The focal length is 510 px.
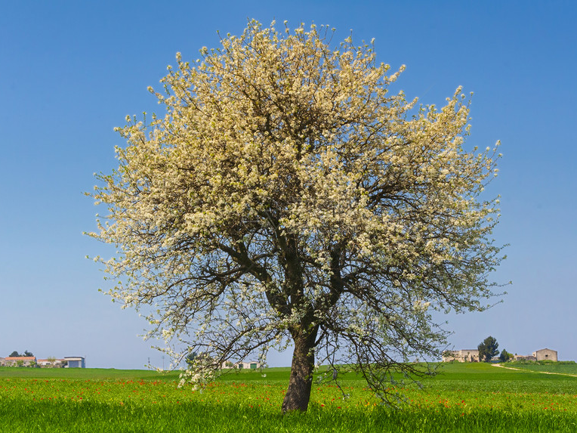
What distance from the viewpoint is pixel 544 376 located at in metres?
65.3

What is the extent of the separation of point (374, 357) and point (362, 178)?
4996 mm

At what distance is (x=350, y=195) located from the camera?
43.1ft

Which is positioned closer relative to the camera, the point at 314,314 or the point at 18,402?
the point at 314,314

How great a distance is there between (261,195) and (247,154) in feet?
4.00

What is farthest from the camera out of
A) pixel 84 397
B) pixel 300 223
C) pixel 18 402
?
pixel 84 397

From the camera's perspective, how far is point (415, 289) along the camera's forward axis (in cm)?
1423

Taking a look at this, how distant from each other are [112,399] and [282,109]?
55.3 feet

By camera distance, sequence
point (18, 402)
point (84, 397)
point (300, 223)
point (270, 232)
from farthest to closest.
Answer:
point (84, 397) > point (18, 402) > point (270, 232) > point (300, 223)

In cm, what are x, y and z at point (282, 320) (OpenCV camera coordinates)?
(-14, 265, 1302)

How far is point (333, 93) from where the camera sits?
14901 mm

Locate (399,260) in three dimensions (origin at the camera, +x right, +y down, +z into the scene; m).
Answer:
(3.02, 1.19, 13.72)

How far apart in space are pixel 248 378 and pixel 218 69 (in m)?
41.4

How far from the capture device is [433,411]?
53.0 ft

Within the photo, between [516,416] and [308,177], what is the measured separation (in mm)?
10213

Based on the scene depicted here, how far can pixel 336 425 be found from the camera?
1332cm

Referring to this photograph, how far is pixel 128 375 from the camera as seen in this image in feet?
229

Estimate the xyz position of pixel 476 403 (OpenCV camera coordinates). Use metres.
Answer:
(9.50, 9.48, 25.49)

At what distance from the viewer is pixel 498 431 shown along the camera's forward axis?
13.1m

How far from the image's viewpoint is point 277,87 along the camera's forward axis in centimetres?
1495

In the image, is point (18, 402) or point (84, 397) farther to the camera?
point (84, 397)

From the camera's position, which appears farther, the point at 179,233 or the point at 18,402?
the point at 18,402

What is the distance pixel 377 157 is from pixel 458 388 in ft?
107
